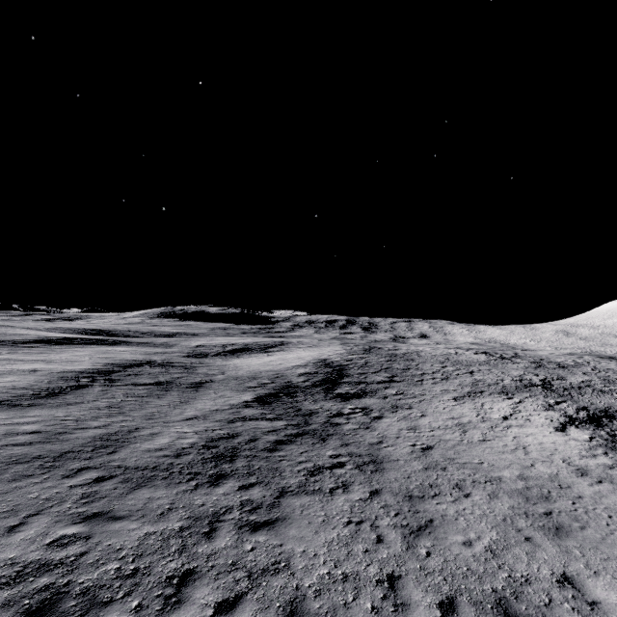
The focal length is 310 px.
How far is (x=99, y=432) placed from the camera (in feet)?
41.0

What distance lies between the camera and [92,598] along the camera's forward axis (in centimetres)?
526

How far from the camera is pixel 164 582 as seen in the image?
5723 mm

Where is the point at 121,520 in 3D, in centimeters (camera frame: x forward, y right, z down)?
(731, -442, 502)

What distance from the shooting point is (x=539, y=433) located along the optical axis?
1741cm

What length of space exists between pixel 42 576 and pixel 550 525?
1233cm

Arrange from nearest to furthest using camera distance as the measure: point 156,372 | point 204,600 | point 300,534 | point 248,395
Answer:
point 204,600, point 300,534, point 248,395, point 156,372

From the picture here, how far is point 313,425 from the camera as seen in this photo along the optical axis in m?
16.6

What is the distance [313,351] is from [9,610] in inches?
1574

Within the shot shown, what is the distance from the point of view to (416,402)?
22438 millimetres

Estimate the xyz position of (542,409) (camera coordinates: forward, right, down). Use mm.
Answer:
(22047, 16707, 7200)

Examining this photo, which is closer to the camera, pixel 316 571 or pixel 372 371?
pixel 316 571

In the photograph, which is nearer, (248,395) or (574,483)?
(574,483)

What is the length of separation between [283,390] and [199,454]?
474 inches

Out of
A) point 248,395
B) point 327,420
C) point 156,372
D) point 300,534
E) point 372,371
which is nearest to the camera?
point 300,534

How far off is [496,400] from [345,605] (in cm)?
2299

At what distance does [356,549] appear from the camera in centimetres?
719

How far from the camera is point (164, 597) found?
5.43m

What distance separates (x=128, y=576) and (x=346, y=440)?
34.2 feet

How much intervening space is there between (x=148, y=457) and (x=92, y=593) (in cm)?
569

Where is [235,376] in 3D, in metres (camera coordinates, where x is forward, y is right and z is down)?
(26.44, -6.24, 5.82)

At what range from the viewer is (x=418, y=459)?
13.1m

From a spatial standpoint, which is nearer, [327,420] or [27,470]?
[27,470]
